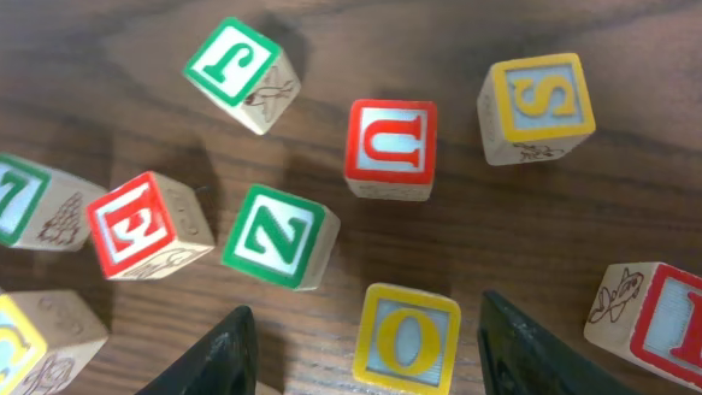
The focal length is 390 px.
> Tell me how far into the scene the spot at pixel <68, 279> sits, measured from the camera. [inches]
7
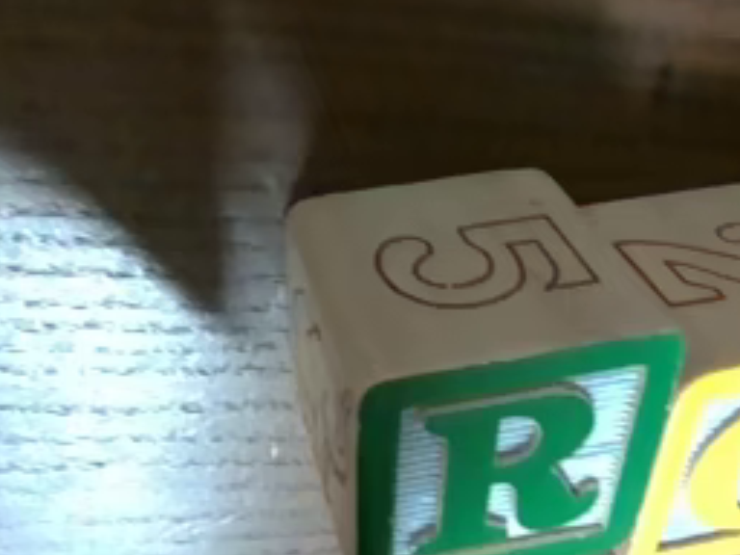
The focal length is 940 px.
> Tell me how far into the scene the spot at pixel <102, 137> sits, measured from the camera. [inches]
4
